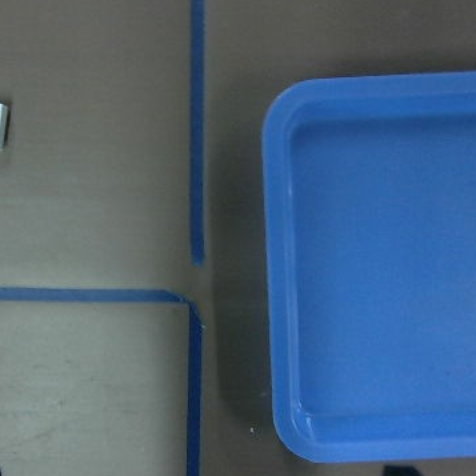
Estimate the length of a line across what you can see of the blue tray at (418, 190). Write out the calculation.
True size ≈ 26.7 cm
Opposite edges: (415, 75), (428, 456)
Size in the image = √((428 - 415)² + (456 - 75)²) = 381 px
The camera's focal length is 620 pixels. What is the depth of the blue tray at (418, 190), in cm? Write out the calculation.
Depth = focal length · true size / size in the image = 620 · 26.7 / 381 = 43.4 cm
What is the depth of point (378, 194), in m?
0.447
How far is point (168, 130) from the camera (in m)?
0.446
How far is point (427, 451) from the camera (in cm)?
44.1
